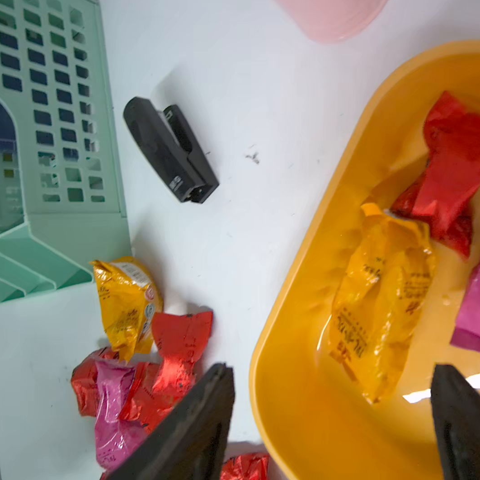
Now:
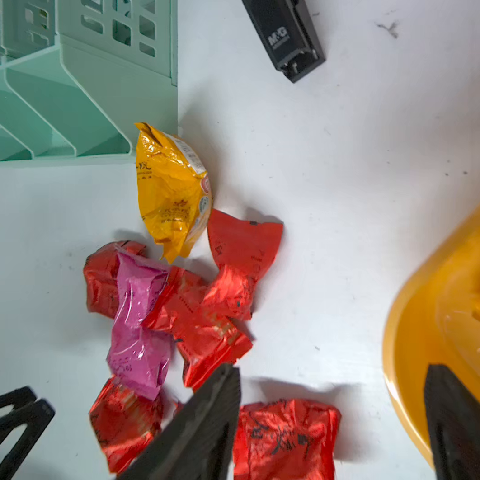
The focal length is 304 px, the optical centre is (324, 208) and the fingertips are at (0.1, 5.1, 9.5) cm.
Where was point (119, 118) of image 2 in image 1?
[80, 259]
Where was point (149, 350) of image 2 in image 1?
[128, 439]
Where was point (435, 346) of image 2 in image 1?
[314, 385]
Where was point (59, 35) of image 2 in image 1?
[27, 215]
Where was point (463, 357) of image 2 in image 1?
[341, 389]
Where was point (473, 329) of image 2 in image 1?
[333, 365]
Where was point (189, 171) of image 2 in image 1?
[135, 287]
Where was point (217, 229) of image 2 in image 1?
[158, 329]
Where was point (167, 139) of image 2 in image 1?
[114, 268]
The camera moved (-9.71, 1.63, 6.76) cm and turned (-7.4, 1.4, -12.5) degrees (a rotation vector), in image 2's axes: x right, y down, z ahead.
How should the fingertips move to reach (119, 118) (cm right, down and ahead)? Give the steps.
In image 1: (80, 259)
Lens distortion: small
With the camera's turn undone = (80, 259) rotated by (7.4, -1.4, 12.5) degrees = (67, 165)
Disparity in x = 67 - 119 = -52 px
Pixels from centre = 67 - 324 = -257 px
Depth = (focal length × move right - pixels from centre × move ahead) / disparity = (304 × (-9.71) - (-257) × 6.76) / (-52) = (-2951.84 - (-1737.32)) / (-52) = -1214.52 / (-52) = 23.4 cm
Right of the camera ≈ -15.9 cm
Down from the camera ≈ -6.4 cm
From the fingertips = (right, down, depth) - fingertips = (-15.9, -6.4, 23.4) - (0.1, 5.1, 9.5) = (-16.0, -11.5, 13.9) cm
Between the fingers? no
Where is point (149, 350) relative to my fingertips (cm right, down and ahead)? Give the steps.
In image 1: (128, 439)
Lens distortion: small
With the camera's turn undone = (128, 439) rotated by (7.4, -1.4, 12.5) degrees = (94, 342)
Disparity in x = 94 - 149 = -55 px
Pixels from centre = 94 - 324 = -230 px
Depth = (focal length × move right - pixels from centre × move ahead) / disparity = (304 × (-9.71) - (-230) × 6.76) / (-55) = (-2951.84 - (-1554.8)) / (-55) = -1397.04 / (-55) = 25.4 cm
Right of the camera ≈ -14.6 cm
Down from the camera ≈ 11.2 cm
From the fingertips = (right, down, depth) - fingertips = (-14.6, 11.2, 25.4) - (0.1, 5.1, 9.5) = (-14.7, 6.1, 15.9) cm
Between the fingers? no
